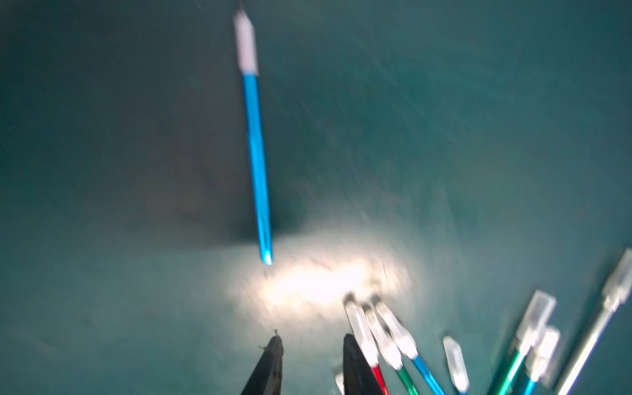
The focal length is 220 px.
In the camera picture, the jaws need to travel toward the capped knives at pixel (x=393, y=341) by going down.
Projected onto the approach axis, the distance from the fingertips to the capped knives at pixel (x=393, y=341) comes to 4.1 cm.
Seen from the wrist camera, the capped knives at pixel (x=393, y=341) is offset from the fingertips by 5.9 cm to the right.
